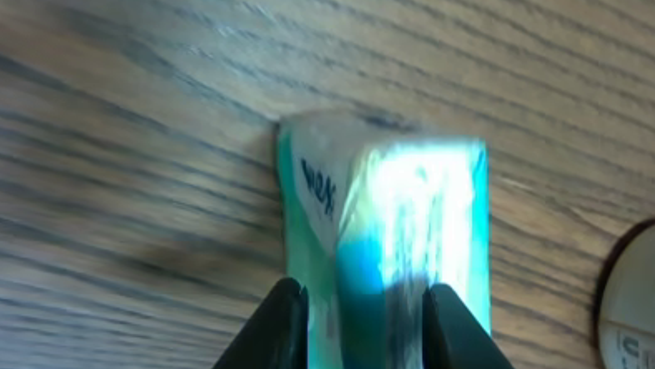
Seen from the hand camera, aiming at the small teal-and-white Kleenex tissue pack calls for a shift up.
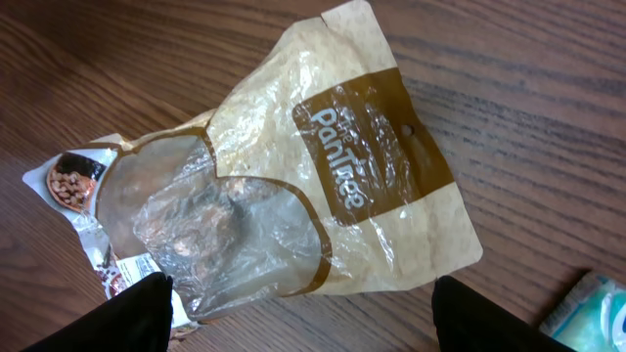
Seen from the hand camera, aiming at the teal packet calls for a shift down.
